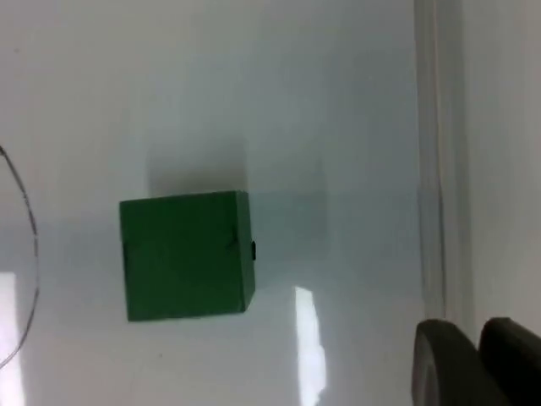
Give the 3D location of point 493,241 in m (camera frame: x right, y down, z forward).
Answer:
(0.110, 0.012, 0.256)

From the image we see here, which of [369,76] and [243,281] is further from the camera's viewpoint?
[369,76]

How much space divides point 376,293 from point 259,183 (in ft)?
0.27

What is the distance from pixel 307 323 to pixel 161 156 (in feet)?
0.38

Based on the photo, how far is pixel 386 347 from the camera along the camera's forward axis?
0.26 m

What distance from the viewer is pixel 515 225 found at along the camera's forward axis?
25.5cm

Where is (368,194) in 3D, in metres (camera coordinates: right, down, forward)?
(0.050, -0.012, 0.259)

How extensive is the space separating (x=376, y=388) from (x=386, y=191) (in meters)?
0.10

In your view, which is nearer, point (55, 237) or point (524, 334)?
point (524, 334)

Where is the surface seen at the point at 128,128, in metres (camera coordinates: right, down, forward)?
(-0.074, -0.047, 0.272)

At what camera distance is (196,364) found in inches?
10.44

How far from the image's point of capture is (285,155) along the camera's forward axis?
26.3 cm

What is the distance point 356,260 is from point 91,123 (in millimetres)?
156

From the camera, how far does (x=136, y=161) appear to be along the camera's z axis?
0.27m

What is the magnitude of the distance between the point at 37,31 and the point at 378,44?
180mm

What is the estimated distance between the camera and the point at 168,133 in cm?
27.0

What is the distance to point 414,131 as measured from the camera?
258mm

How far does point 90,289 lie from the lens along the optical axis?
0.891 ft

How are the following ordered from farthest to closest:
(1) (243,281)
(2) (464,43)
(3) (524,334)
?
(2) (464,43)
(1) (243,281)
(3) (524,334)

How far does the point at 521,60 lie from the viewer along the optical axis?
25.7 cm

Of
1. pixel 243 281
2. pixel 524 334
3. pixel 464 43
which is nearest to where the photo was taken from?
pixel 524 334

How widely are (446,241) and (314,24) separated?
128 mm
